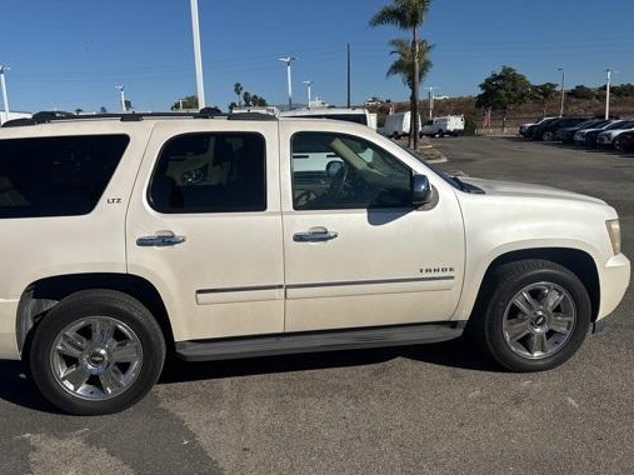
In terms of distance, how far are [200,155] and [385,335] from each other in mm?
1681

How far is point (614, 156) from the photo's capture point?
89.8 feet

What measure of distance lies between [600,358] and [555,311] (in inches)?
24.1

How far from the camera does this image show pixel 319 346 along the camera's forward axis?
12.6ft

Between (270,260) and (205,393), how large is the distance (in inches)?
41.4

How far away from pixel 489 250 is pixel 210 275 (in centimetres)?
181

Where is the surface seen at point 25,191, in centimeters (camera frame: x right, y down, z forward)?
(-176, -28, 353)

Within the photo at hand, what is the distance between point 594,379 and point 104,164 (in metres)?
3.49

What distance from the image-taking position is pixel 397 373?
4.26 metres

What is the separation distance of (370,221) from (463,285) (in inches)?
30.5

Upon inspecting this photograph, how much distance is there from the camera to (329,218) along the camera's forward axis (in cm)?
375

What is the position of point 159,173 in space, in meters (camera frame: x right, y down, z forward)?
(-0.97, -0.40, 3.64)

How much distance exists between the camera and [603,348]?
4.64 m

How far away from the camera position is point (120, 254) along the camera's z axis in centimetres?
350

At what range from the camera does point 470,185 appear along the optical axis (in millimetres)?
4504

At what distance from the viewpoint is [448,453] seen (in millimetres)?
3274

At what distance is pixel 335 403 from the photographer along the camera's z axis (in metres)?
3.82

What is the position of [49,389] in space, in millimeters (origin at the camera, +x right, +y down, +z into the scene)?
(-1639, 931, 3588)
